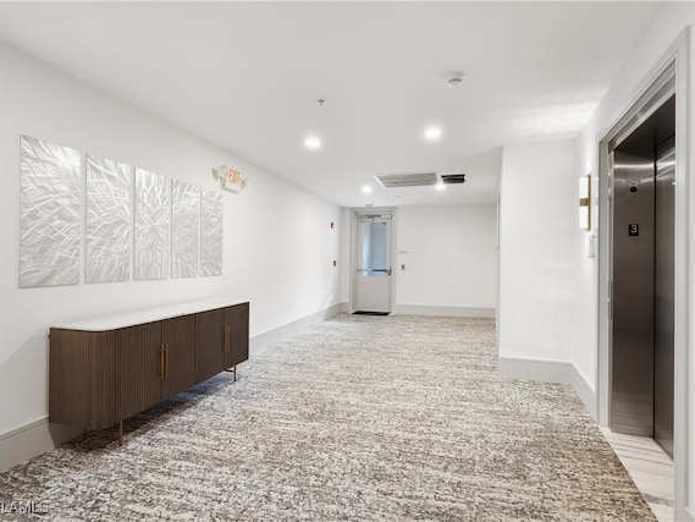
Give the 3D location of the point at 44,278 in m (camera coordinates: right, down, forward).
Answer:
(-2.01, 0.11, 2.55)

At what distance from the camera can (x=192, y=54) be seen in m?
2.41

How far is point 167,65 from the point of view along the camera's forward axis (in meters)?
2.55

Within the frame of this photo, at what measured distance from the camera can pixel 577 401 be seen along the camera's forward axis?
3442mm

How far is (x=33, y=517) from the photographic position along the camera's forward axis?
1915 mm

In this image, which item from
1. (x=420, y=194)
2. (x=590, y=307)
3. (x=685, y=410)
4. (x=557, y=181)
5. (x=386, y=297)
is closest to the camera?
(x=685, y=410)

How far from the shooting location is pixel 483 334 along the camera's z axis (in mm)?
6566

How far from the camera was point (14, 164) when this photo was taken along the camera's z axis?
2.38m

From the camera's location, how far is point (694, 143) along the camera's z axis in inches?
63.4

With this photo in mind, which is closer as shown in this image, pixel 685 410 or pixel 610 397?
pixel 685 410

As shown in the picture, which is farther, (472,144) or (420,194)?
(420,194)

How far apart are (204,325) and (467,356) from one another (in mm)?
3452

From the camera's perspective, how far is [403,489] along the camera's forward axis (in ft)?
6.96

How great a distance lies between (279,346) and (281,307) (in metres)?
0.68

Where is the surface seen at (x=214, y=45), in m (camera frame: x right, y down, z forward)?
(-0.81, -1.31, 2.31)

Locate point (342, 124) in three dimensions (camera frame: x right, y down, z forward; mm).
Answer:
(-44, -1294, 3563)

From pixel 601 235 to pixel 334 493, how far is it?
2.71 meters

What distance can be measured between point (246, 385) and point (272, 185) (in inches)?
118

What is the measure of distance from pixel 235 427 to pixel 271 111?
8.60 feet

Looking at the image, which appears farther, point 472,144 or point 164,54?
point 472,144

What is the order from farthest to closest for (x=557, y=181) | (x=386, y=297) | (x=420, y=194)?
(x=386, y=297) → (x=420, y=194) → (x=557, y=181)

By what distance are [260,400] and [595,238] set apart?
3222 millimetres

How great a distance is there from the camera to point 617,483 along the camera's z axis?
85.2 inches
